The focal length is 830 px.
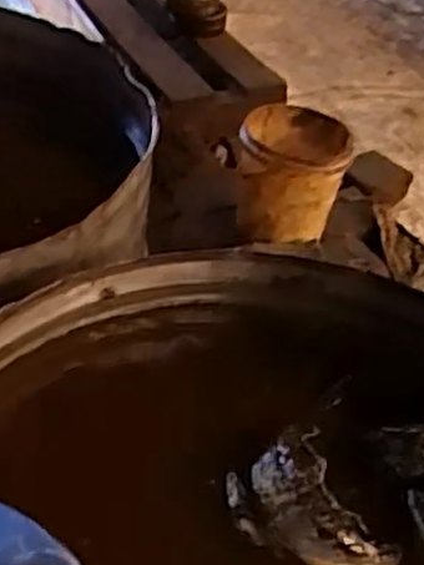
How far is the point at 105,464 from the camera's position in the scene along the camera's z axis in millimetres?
675

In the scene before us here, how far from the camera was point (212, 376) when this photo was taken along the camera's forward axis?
68.6 centimetres

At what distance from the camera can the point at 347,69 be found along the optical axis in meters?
1.471

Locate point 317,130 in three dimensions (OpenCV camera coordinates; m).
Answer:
(0.139, -0.200, 1.080)

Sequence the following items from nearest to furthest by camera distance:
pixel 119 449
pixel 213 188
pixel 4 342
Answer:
pixel 4 342 < pixel 119 449 < pixel 213 188

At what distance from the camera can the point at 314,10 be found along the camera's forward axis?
5.168 feet

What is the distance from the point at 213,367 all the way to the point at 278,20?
1.028 metres

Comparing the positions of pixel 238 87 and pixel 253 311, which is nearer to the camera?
pixel 253 311

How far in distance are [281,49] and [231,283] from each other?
89.8 cm

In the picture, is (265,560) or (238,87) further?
(238,87)

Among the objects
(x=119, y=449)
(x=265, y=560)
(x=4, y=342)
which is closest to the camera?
(x=265, y=560)

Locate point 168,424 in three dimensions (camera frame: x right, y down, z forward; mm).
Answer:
(-35, 115, 679)

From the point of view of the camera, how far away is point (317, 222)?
3.500 ft

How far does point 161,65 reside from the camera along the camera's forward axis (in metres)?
1.294

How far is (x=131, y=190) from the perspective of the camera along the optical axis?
74.3 cm

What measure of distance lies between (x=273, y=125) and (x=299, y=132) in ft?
0.118

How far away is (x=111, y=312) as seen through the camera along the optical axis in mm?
673

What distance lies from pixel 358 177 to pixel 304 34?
0.424 meters

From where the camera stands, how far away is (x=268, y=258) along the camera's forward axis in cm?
69.0

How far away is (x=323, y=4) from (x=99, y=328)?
113.7 cm

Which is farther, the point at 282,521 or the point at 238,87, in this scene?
the point at 238,87

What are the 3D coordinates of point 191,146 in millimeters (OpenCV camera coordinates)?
(-30, -197, 1194)

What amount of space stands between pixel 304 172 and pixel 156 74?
37.5 cm
